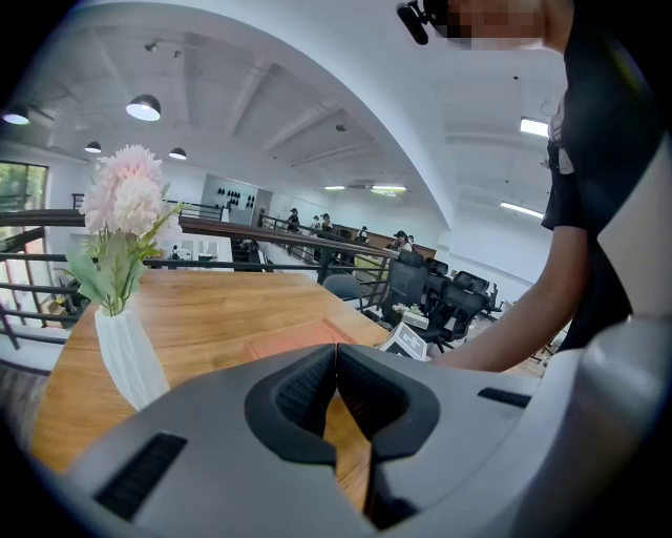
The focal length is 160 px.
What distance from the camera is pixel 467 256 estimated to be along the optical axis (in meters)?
4.208

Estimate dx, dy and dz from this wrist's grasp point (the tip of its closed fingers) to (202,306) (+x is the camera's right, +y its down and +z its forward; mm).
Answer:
(-464, 80, 331)

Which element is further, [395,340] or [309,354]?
[395,340]

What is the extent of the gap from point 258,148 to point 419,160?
562.5 cm

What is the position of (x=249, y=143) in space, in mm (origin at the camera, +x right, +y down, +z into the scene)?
(-3068, -4404, 4385)

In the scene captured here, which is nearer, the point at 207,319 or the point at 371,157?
the point at 207,319

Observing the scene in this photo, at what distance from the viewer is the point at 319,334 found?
15.78 inches

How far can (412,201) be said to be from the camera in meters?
4.982

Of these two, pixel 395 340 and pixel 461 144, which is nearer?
pixel 395 340

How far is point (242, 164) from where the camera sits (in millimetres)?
4603

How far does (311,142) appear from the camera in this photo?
4042 mm

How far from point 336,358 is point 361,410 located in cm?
3.6

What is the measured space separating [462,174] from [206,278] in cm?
543.5

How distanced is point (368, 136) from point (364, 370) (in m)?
4.582

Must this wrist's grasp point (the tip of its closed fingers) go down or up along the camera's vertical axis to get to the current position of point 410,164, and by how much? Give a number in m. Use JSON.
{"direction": "up", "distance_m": 1.463}

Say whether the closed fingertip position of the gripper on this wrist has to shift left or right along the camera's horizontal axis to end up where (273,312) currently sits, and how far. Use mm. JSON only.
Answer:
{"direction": "left", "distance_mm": 240}

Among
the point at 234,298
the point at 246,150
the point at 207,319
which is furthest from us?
the point at 246,150

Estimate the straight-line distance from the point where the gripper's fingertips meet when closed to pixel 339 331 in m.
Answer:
0.348

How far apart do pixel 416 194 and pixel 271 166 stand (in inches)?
214.83

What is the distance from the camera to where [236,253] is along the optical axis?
387.8 centimetres

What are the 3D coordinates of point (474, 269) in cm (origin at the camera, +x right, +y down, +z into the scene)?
(436.6, 7.2, 409.8)

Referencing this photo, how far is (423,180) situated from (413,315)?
2065mm

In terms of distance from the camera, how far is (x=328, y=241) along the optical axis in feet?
4.368

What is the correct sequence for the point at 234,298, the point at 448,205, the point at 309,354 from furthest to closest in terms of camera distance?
1. the point at 448,205
2. the point at 234,298
3. the point at 309,354

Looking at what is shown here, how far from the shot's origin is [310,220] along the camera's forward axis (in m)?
5.801

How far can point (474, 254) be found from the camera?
407.8 centimetres

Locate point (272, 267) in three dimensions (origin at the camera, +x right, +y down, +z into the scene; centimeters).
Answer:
(-43.0, 0.1, 103.5)
